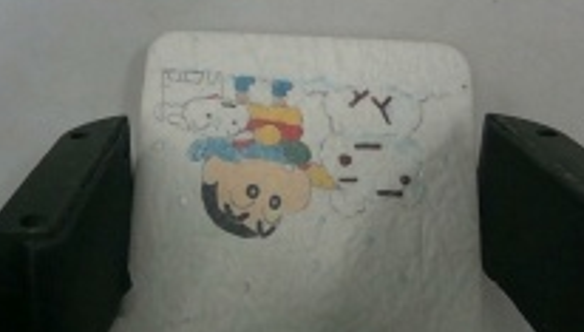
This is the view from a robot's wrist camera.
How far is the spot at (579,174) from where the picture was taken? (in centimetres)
7.7 centimetres from the camera.
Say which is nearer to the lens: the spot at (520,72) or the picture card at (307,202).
The picture card at (307,202) sits closer.
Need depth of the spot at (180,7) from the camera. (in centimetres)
That's 11.9 centimetres.
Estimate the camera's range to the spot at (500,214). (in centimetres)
I'd say 9.0 centimetres.
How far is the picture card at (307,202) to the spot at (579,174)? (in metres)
roughly 0.036 metres
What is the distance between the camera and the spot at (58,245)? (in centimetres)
Somewhere near 6.4 centimetres.
